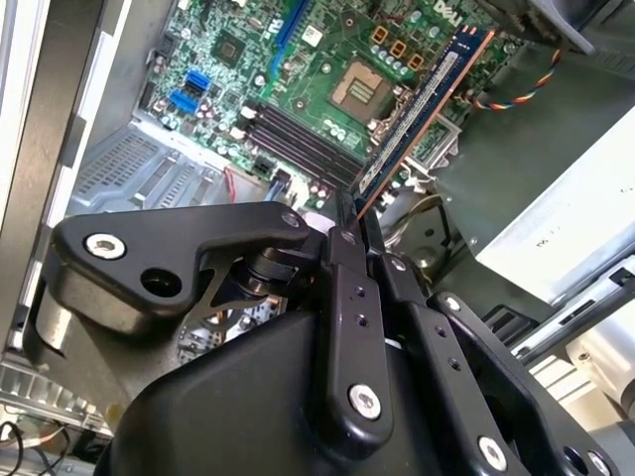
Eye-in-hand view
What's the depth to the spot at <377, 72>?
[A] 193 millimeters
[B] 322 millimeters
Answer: B
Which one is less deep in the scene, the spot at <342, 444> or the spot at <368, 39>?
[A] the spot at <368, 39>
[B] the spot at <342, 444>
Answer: B
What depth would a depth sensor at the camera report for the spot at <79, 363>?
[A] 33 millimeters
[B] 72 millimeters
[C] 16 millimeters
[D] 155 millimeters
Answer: B
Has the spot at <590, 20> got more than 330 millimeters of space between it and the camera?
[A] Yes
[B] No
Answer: B
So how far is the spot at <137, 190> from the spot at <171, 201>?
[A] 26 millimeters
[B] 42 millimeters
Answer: A
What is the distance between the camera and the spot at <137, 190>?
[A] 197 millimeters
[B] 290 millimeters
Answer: B
